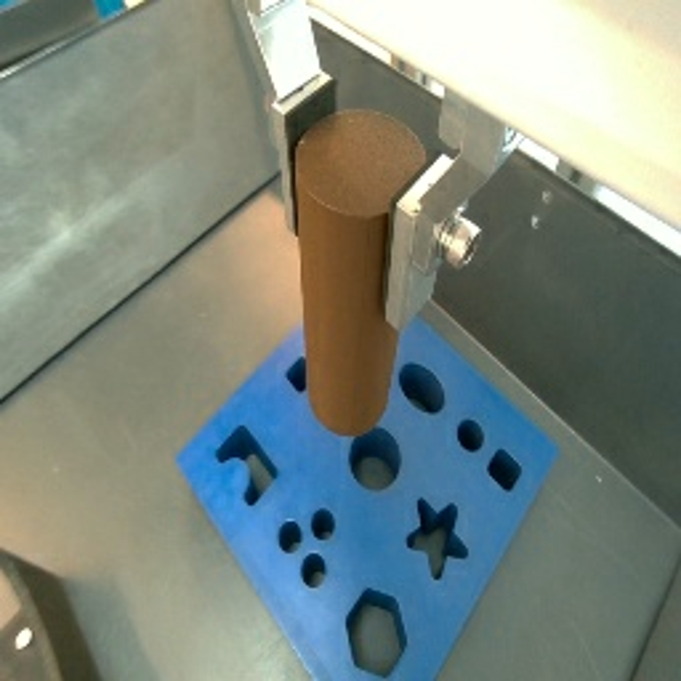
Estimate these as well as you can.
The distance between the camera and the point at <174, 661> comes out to 33.0 centimeters.
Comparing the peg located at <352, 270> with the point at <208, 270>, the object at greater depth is the point at <208, 270>.
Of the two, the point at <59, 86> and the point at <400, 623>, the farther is the point at <59, 86>.
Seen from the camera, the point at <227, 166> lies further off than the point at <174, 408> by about 11.5 centimeters.
